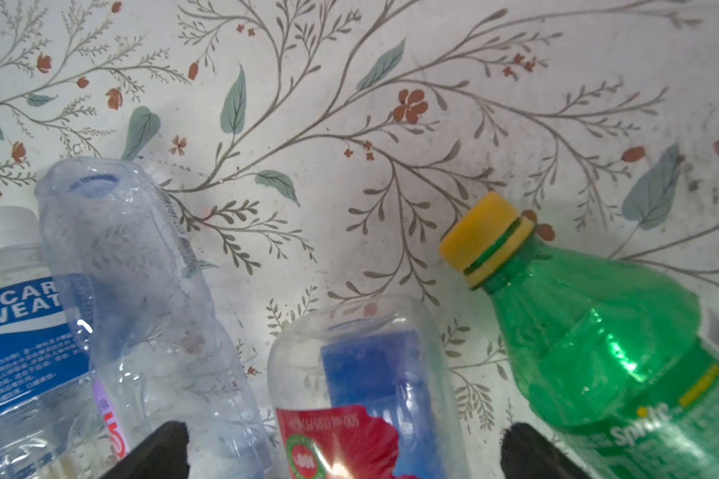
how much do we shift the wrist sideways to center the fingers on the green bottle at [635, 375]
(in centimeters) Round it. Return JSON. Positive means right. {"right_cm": 8}
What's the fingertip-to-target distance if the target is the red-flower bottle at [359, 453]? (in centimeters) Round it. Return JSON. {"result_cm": 1}
